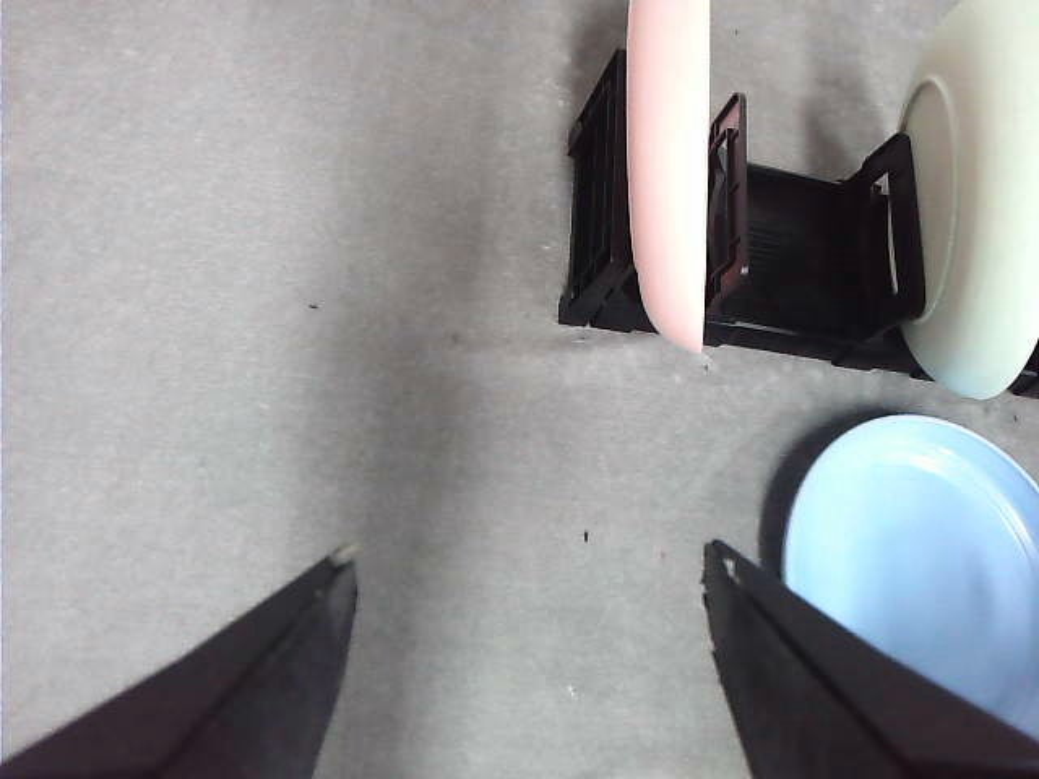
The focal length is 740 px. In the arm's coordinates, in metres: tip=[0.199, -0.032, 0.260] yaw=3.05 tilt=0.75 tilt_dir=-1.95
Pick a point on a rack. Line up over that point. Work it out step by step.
Rack: pixel (796, 244)
Where the gripper would land: (404, 630)
Error right in the picture ≈ 0.221 m
Error up in the picture ≈ 0.224 m
Picture right, in the arm's axes = (cos(yaw), sin(yaw)) = (cos(3.05), sin(3.05)) = (-0.996, 0.091)
Picture up, in the arm's axes = (-sin(yaw), cos(yaw)) = (-0.091, -0.996)
Move = error right × picture right + error up × picture up = 0.221 × (-0.996, 0.091) + 0.224 × (-0.091, -0.996) = (-0.240, -0.203) m
Goal = tip + move = (0.199, -0.032) + (-0.240, -0.203) = (-0.041, -0.235) m
Length of the move = √((-0.240)² + (-0.203)²) = 0.314 m
Already lined up (within 0.02 m)? 0.314 ≥ 0.02, so no
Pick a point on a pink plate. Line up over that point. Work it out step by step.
Pink plate: pixel (669, 163)
Where the gripper would land: (404, 630)
Error right in the picture ≈ 0.068 m
Error up in the picture ≈ 0.148 m
Picture right, in the arm's axes = (cos(yaw), sin(yaw)) = (cos(3.05), sin(3.05)) = (-0.996, 0.091)
Picture up, in the arm's axes = (-sin(yaw), cos(yaw)) = (-0.091, -0.996)
Move = error right × picture right + error up × picture up = 0.068 × (-0.996, 0.091) + 0.148 × (-0.091, -0.996) = (-0.081, -0.141) m
Goal = tip + move = (0.199, -0.032) + (-0.081, -0.141) = (0.118, -0.173) m
Length of the move = √((-0.081)² + (-0.141)²) = 0.163 m
Already lined up (within 0.02 m)? 0.163 ≥ 0.02, so no
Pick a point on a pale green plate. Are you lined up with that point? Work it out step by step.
Pale green plate: pixel (974, 195)
Where the gripper would land: (404, 630)
Error right in the picture ≈ 0.209 m
Error up in the picture ≈ 0.165 m
Picture right, in the arm's axes = (cos(yaw), sin(yaw)) = (cos(3.05), sin(3.05)) = (-0.996, 0.091)
Picture up, in the arm's axes = (-sin(yaw), cos(yaw)) = (-0.091, -0.996)
Move = error right × picture right + error up × picture up = 0.209 × (-0.996, 0.091) + 0.165 × (-0.091, -0.996) = (-0.223, -0.145) m
Goal = tip + move = (0.199, -0.032) + (-0.223, -0.145) = (-0.024, -0.177) m
Length of the move = √((-0.223)² + (-0.145)²) = 0.266 m
Lined up (within 0.02 m)? 0.266 ≥ 0.02, so no
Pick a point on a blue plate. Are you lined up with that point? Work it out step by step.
Blue plate: pixel (918, 554)
Where the gripper would land: (404, 630)
Error right in the picture ≈ 0.282 m
Error up in the picture ≈ 0.043 m
Picture right, in the arm's axes = (cos(yaw), sin(yaw)) = (cos(3.05), sin(3.05)) = (-0.996, 0.091)
Picture up, in the arm's axes = (-sin(yaw), cos(yaw)) = (-0.091, -0.996)
Move = error right × picture right + error up × picture up = 0.282 × (-0.996, 0.091) + 0.043 × (-0.091, -0.996) = (-0.285, -0.017) m
Goal = tip + move = (0.199, -0.032) + (-0.285, -0.017) = (-0.086, -0.049) m
Length of the move = √((-0.285)² + (-0.017)²) = 0.286 m
Lined up (within 0.02 m)? 0.286 ≥ 0.02, so no
